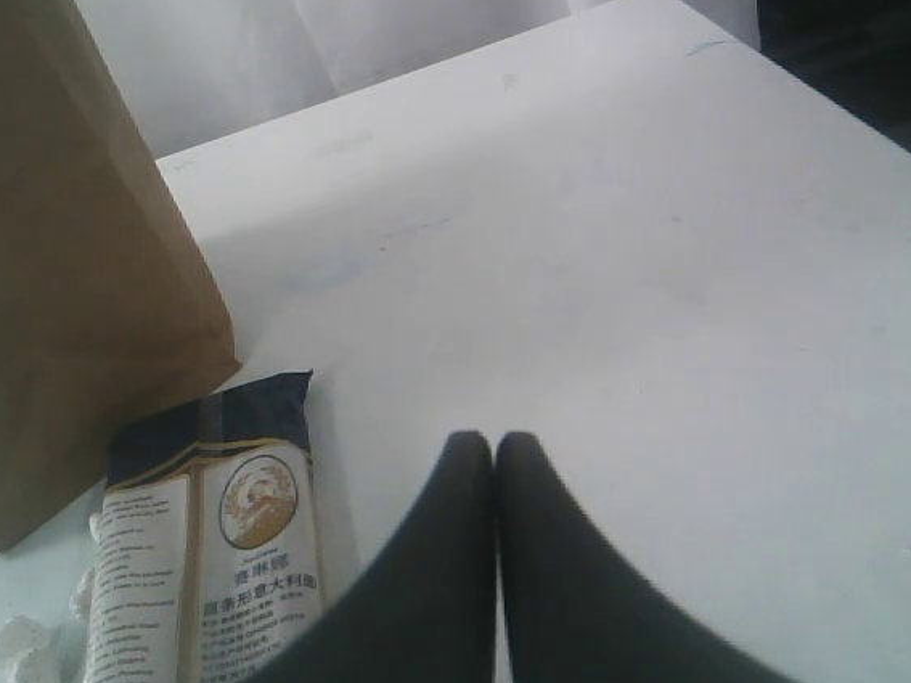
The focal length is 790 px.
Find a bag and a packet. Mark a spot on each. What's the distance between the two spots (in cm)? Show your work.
Bag: pixel (98, 325), depth ~ 36.3 cm
Packet: pixel (206, 588), depth ~ 28.2 cm
Offset across the image ~ 11.7 cm
Depth offset = 36.3 - 28.2 = 8.1 cm
Distance = sqrt(offset across the image**2 + depth offset**2) = sqrt(11.7**2 + 8.1**2) = 14.2 cm
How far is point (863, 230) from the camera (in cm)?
38.2
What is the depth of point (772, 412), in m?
0.314
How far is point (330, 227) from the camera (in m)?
0.512
